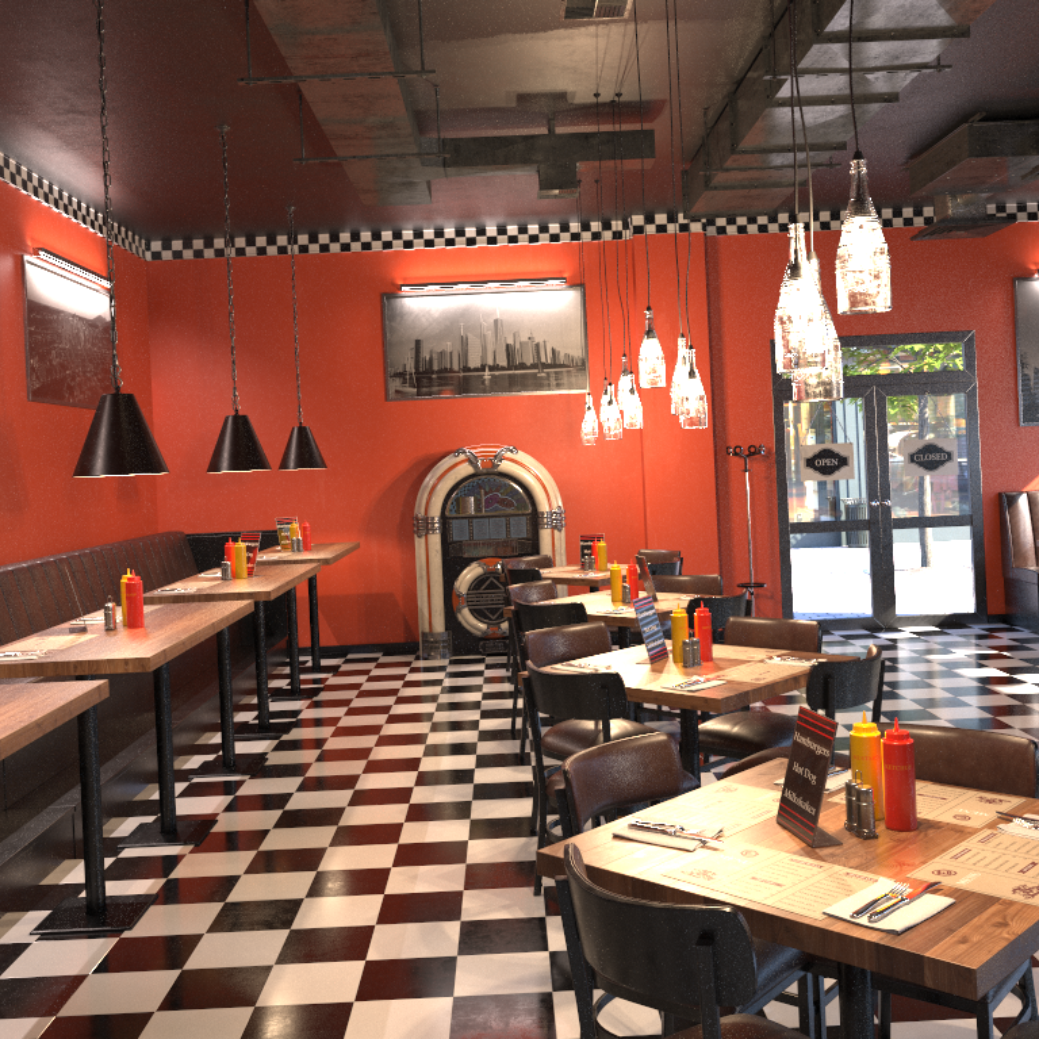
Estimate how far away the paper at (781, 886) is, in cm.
233.4
